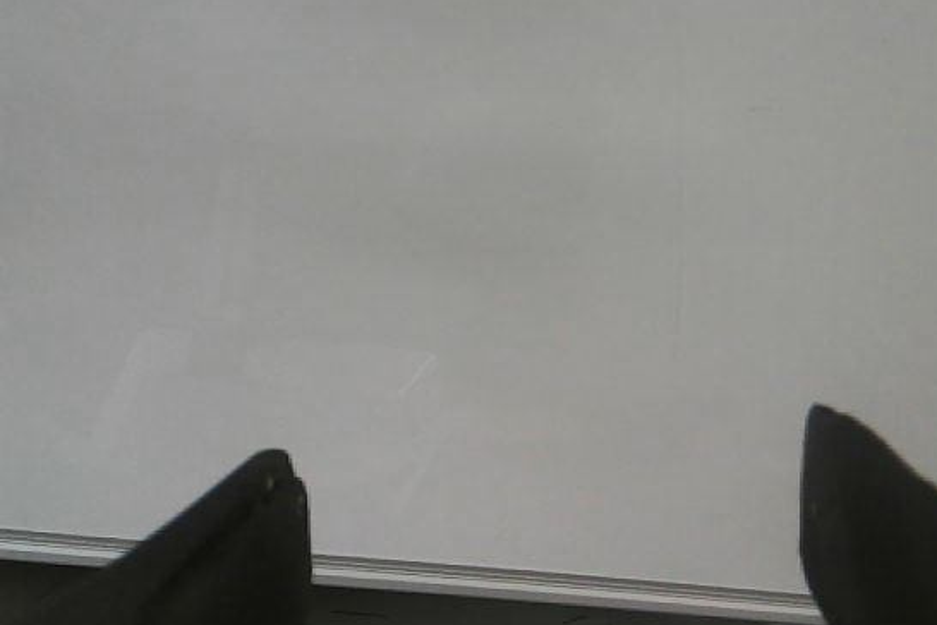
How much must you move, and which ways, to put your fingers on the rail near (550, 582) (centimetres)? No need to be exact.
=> To get to the rail near (550, 582): 0 cm to the left, 23 cm down and 26 cm forward.
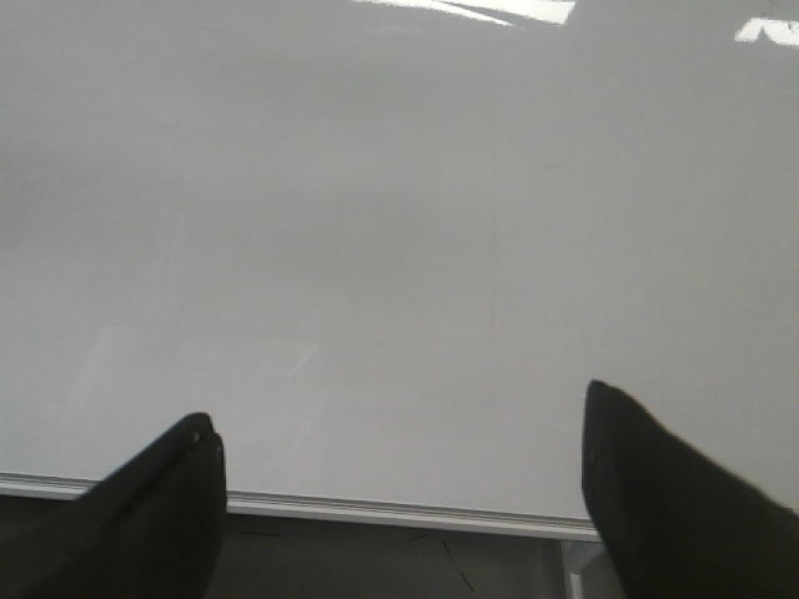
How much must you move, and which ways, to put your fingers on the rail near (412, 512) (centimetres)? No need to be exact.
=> To get to the rail near (412, 512): 1 cm to the right, 23 cm down and 26 cm forward.
